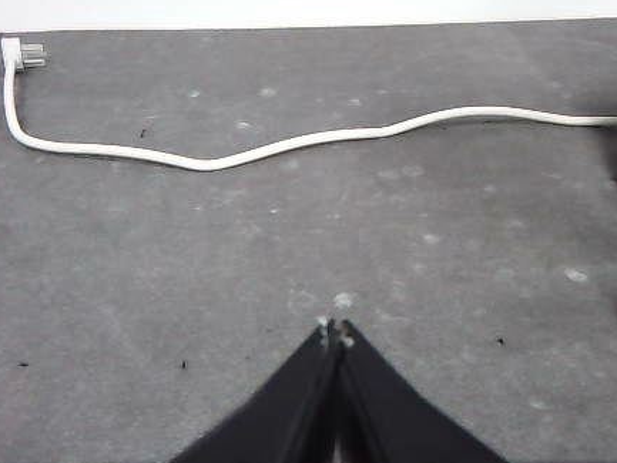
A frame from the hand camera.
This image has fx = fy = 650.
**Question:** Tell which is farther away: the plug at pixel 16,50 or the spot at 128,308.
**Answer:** the plug at pixel 16,50

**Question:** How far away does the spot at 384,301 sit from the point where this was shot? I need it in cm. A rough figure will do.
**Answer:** 32 cm

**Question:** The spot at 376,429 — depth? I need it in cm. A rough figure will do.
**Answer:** 9 cm

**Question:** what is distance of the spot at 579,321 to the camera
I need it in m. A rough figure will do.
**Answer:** 0.31 m

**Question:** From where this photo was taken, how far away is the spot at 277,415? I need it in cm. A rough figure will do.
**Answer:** 9 cm

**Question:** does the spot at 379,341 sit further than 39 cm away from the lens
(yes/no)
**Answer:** no

